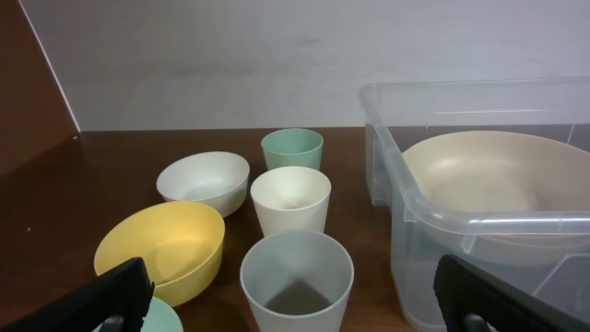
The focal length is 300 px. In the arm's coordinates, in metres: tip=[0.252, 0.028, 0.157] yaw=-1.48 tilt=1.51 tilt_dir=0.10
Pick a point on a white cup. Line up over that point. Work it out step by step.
White cup: at (289, 190)
Where the gripper would land: below the picture
Offset right in the picture ~ -0.012 m
Offset up in the picture ~ 0.208 m
Picture right, in the arm's axes = (cos(yaw), sin(yaw)) = (cos(-1.48), sin(-1.48)) = (0.091, -0.996)
Picture up, in the arm's axes = (-sin(yaw), cos(yaw)) = (0.996, 0.091)
Move = offset right * picture right + offset up * picture up = -0.012 * (0.091, -0.996) + 0.208 * (0.996, 0.091) = (0.206, 0.031) m
Goal = tip + move = (0.252, 0.028) + (0.206, 0.031) = (0.458, 0.059) m
Distance to move = sqrt(0.206**2 + 0.031**2) = 0.208 m
Lined up already (within 0.02 m)? 0.208 >= 0.02, so no
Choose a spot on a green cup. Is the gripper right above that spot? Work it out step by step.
Green cup: at (293, 144)
Where the gripper would land: below the picture
Offset right in the picture ~ -0.009 m
Offset up in the picture ~ 0.305 m
Picture right, in the arm's axes = (cos(yaw), sin(yaw)) = (cos(-1.48), sin(-1.48)) = (0.091, -0.996)
Picture up, in the arm's axes = (-sin(yaw), cos(yaw)) = (0.996, 0.091)
Move = offset right * picture right + offset up * picture up = -0.009 * (0.091, -0.996) + 0.305 * (0.996, 0.091) = (0.303, 0.037) m
Goal = tip + move = (0.252, 0.028) + (0.303, 0.037) = (0.555, 0.065) m
Distance to move = sqrt(0.303**2 + 0.037**2) = 0.305 m
Lined up (within 0.02 m)? 0.305 >= 0.02, so no
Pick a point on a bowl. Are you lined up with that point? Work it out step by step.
Bowl: at (171, 234)
Where the gripper would land: below the picture
Offset right in the picture ~ -0.151 m
Offset up in the picture ~ 0.192 m
Picture right, in the arm's axes = (cos(yaw), sin(yaw)) = (cos(-1.48), sin(-1.48)) = (0.091, -0.996)
Picture up, in the arm's axes = (-sin(yaw), cos(yaw)) = (0.996, 0.091)
Move = offset right * picture right + offset up * picture up = -0.151 * (0.091, -0.996) + 0.192 * (0.996, 0.091) = (0.177, 0.168) m
Goal = tip + move = (0.252, 0.028) + (0.177, 0.168) = (0.429, 0.196) m
Distance to move = sqrt(0.177**2 + 0.168**2) = 0.244 m
Lined up (within 0.02 m)? 0.244 >= 0.02, so no
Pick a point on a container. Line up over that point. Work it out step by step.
Container: at (415, 111)
Where the gripper would land: below the picture
Offset right in the picture ~ 0.155 m
Offset up in the picture ~ 0.318 m
Picture right, in the arm's axes = (cos(yaw), sin(yaw)) = (cos(-1.48), sin(-1.48)) = (0.091, -0.996)
Picture up, in the arm's axes = (-sin(yaw), cos(yaw)) = (0.996, 0.091)
Move = offset right * picture right + offset up * picture up = 0.155 * (0.091, -0.996) + 0.318 * (0.996, 0.091) = (0.331, -0.125) m
Goal = tip + move = (0.252, 0.028) + (0.331, -0.125) = (0.583, -0.097) m
Distance to move = sqrt(0.331**2 + (-0.125)**2) = 0.354 m
Lined up already (within 0.02 m)? 0.354 >= 0.02, so no
